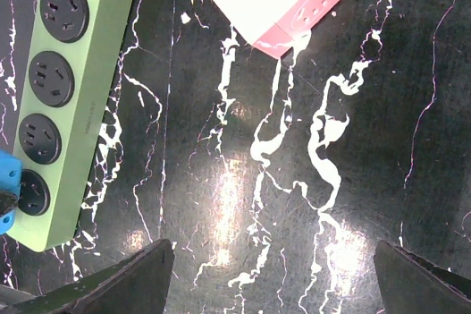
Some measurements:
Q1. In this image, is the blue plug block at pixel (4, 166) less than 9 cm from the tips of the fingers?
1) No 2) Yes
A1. 1)

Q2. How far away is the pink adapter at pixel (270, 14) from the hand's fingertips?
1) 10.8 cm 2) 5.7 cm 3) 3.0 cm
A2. 1)

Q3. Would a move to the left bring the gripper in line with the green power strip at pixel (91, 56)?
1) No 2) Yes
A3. 2)

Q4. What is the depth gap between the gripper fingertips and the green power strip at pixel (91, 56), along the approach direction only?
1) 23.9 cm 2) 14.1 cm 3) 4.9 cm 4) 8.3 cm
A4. 2)

